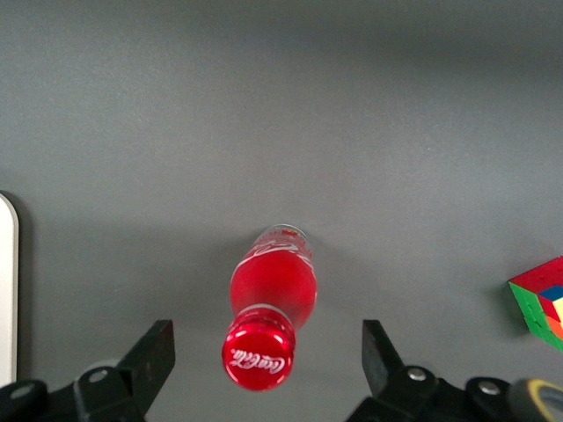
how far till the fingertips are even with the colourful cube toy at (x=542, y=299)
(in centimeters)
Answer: 11.4
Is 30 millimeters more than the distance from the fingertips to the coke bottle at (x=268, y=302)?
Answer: Yep
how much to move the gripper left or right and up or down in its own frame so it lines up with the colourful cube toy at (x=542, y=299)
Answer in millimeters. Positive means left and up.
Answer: -216, -32
